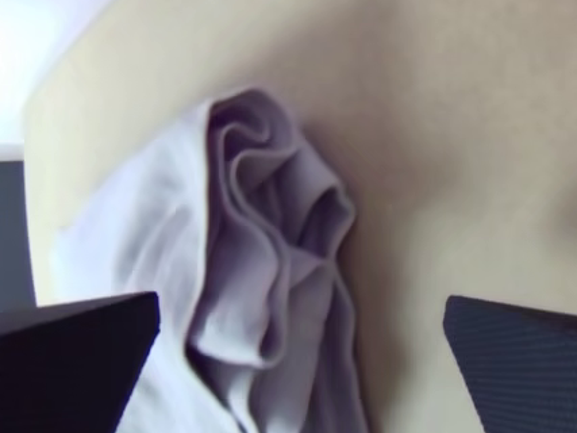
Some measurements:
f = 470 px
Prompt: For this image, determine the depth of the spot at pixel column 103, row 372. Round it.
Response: Maybe 8 cm.

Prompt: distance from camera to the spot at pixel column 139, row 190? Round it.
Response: I'd say 16 cm.

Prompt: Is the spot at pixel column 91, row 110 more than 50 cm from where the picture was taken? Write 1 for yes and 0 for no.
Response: 0

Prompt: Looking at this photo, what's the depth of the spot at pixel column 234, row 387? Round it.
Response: About 14 cm from the camera.

